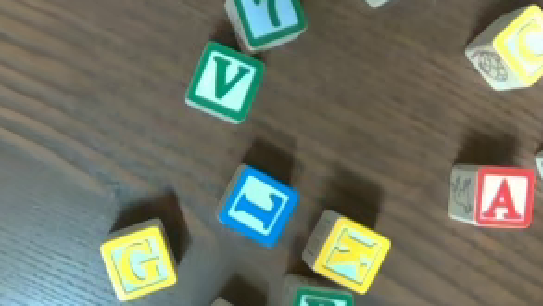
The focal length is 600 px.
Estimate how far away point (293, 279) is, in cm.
31.2
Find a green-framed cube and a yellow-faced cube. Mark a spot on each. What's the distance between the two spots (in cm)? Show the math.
Green-framed cube: pixel (230, 73), depth ≈ 28.6 cm
Yellow-faced cube: pixel (136, 249), depth ≈ 28.9 cm
Difference across the image ≈ 9.5 cm
Depth difference = 28.9 - 28.6 = 0.3 cm
Distance = √(difference across the image² + depth difference²) = √(9.5² + 0.3²) = 9.5 cm
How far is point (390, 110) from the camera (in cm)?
32.2
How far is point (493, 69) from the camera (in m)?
0.309
